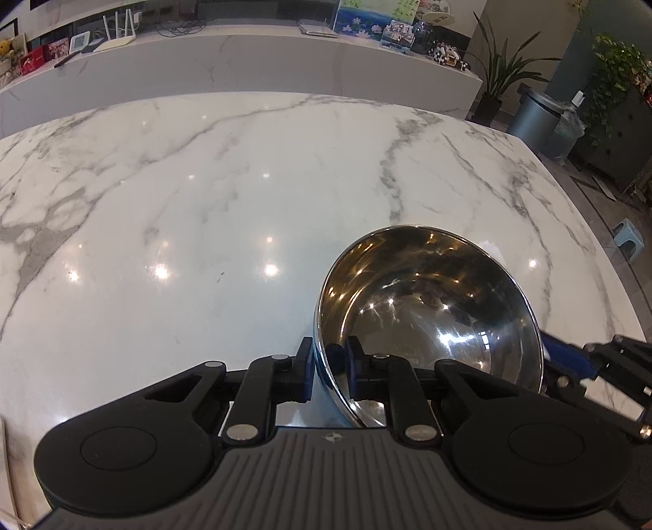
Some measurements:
(1) How far away does the surface at <360, 23> sit from the point where this was shot? Give it in inches.
Solution: 43 inches.
(2) Please determine how far apart the surface at <360, 23> and the surface at <209, 56> are. Give it in inches.
Solution: 28 inches.
(3) How far does the surface at <490, 84> lie from the point of view of this shot? Give it in inches.
Solution: 51 inches.
(4) How much deeper does the surface at <406, 64> sit in the image than the surface at <209, 56>? Give it in inches.
Solution: 7 inches.
(5) i need the depth for the surface at <136, 279>
Give it in inches.
Solution: 7 inches.
(6) From the camera, how far is the surface at <110, 76>? Give it in inches.
Solution: 33 inches.
(7) What distance separates the surface at <238, 344> from the camera? Give it in inches.
Solution: 7 inches.
